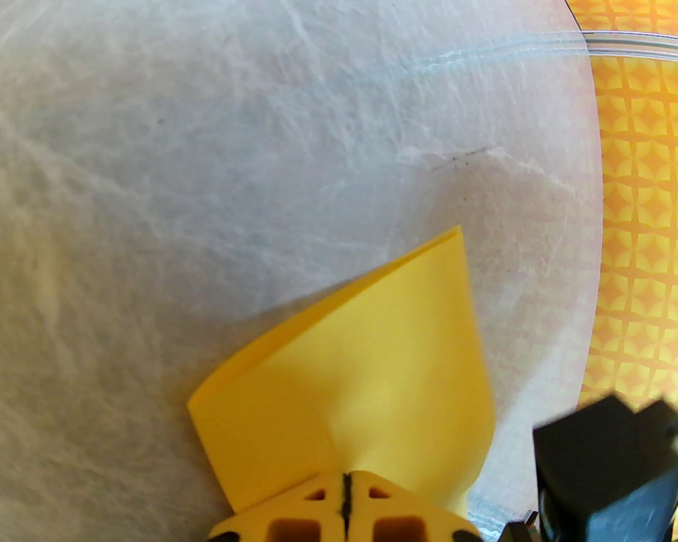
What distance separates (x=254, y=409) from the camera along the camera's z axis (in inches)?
2.68

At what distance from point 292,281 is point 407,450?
0.067 meters

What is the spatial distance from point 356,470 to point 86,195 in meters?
0.081

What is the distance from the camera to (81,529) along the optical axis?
44 millimetres

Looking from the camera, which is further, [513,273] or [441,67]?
[513,273]

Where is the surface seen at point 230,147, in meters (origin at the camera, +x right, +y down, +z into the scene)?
(-0.018, -0.021, 0.062)

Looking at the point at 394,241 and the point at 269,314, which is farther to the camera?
the point at 394,241

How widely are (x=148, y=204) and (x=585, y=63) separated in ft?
1.791

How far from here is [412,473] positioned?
11.2cm

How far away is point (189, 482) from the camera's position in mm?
61

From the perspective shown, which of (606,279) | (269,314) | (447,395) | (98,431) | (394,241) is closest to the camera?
(98,431)

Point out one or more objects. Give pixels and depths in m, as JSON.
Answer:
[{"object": "grey marbled table", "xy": [197, 153], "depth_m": 0.057}]

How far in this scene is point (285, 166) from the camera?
70mm

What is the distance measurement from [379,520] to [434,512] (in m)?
0.011

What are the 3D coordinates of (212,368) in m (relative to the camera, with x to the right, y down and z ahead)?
(-0.022, 0.017, 0.064)

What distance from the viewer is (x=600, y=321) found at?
0.552m

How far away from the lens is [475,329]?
0.420 ft

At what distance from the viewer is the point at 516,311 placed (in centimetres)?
17.5
